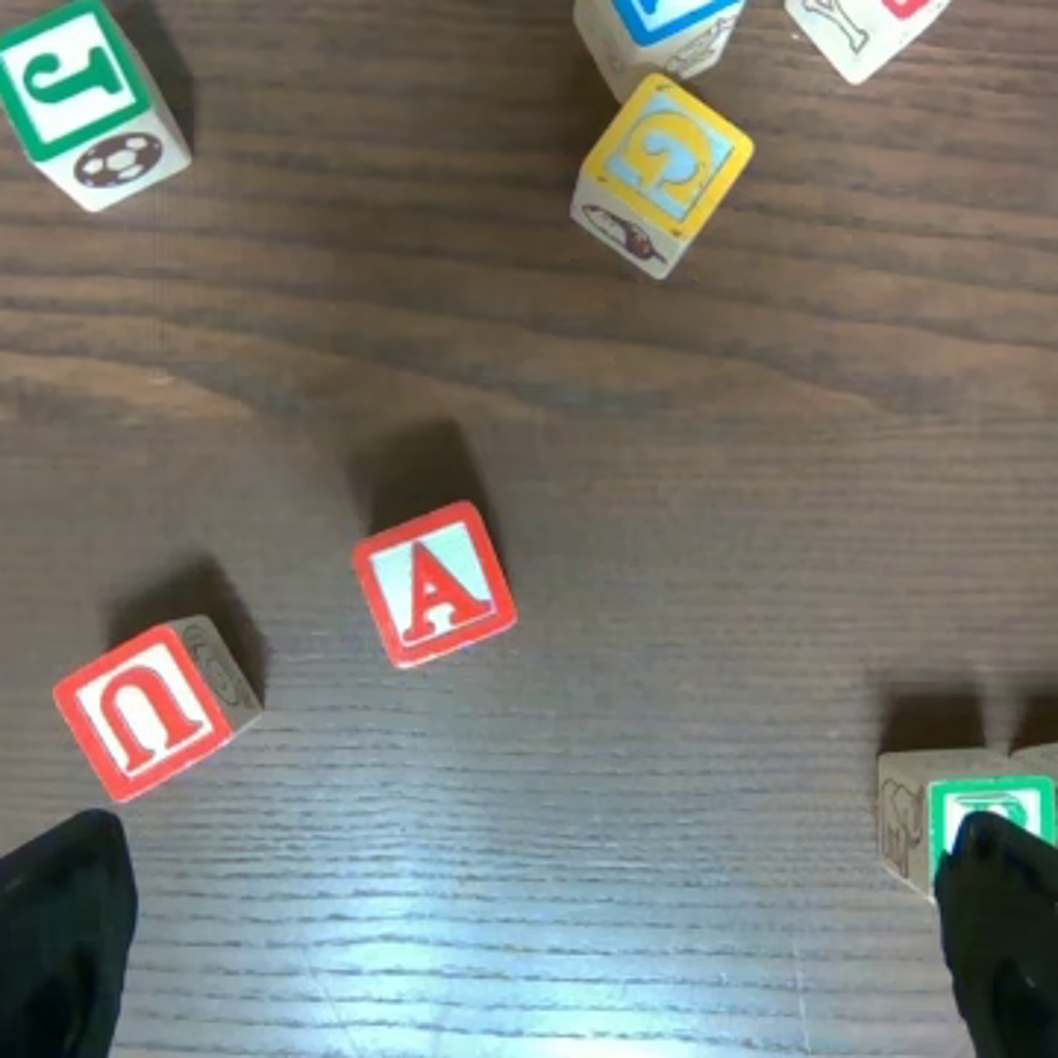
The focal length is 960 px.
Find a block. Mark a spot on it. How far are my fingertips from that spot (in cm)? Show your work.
Where the fingertips would meet: at (520, 868), depth ≈ 9.5 cm
Block: at (69, 77), depth ≈ 21.1 cm
Ahead = object depth - fingertip depth = 21.1 - 9.5 = 11.6 cm
Right of the fingertips ≈ -10.2 cm
Down from the fingertips ≈ -13.5 cm
Total distance = √(ahead² + right² + down²) = √(11.6² + (-10.2)² + (-13.5)²) = 20.5 cm
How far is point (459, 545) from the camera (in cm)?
21.3
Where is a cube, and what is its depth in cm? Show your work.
Pixel: (662, 166)
Edges: (608, 242), (707, 106)
Span in the image = √((707 - 608)² + (242 - 106)²) = 168 px
Real span ≈ 3.8 cm
Depth = focal length × real span / span in the image = 960 × 3.8 / 168 = 21.7 cm
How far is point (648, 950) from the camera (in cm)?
24.4
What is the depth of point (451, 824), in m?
0.242
